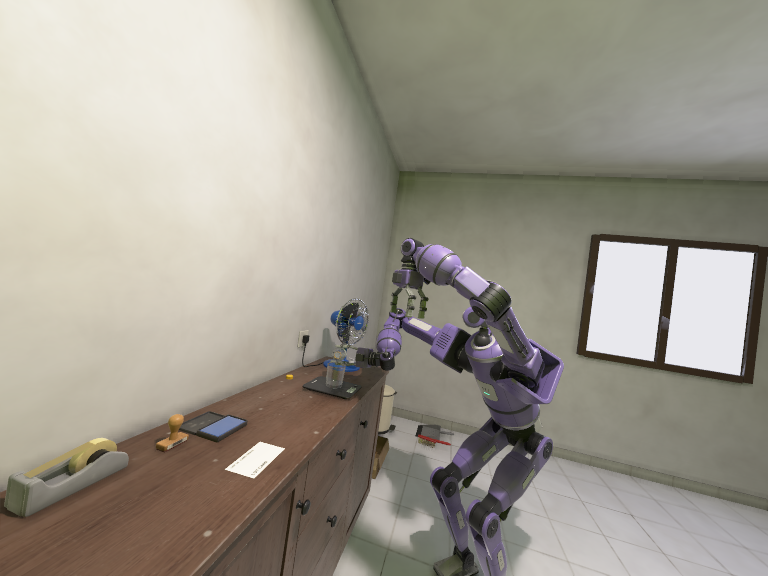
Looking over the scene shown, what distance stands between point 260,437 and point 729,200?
376.6 centimetres

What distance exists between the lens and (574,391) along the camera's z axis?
8.230ft

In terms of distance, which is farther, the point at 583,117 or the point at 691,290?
the point at 691,290

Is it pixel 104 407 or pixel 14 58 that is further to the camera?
pixel 104 407

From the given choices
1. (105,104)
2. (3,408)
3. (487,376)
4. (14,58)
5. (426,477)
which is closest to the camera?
(14,58)

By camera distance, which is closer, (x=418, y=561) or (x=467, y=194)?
(x=418, y=561)

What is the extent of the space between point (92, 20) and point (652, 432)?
381.3 centimetres

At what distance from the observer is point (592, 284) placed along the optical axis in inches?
97.83

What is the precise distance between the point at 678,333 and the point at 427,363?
2.145 meters

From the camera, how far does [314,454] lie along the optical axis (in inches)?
31.49

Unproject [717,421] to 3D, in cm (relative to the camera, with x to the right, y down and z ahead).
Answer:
(272.1, 108.9, 225.3)

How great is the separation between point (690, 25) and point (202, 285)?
2.247 m

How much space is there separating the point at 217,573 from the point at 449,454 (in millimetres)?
2194

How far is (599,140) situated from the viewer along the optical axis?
2.051m

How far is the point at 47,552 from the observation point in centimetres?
40.8

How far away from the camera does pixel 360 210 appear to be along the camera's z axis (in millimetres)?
2048

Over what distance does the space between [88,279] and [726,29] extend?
97.37 inches

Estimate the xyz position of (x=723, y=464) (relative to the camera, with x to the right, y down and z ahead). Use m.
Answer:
(2.741, 1.425, 2.229)

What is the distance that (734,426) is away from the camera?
2.225m

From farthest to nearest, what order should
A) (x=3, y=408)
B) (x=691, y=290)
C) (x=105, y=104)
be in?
(x=691, y=290) → (x=105, y=104) → (x=3, y=408)

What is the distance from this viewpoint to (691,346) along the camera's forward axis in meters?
2.314

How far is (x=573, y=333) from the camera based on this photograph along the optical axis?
2535mm

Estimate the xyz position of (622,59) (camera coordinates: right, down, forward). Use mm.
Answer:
(1215, -1164, 1406)
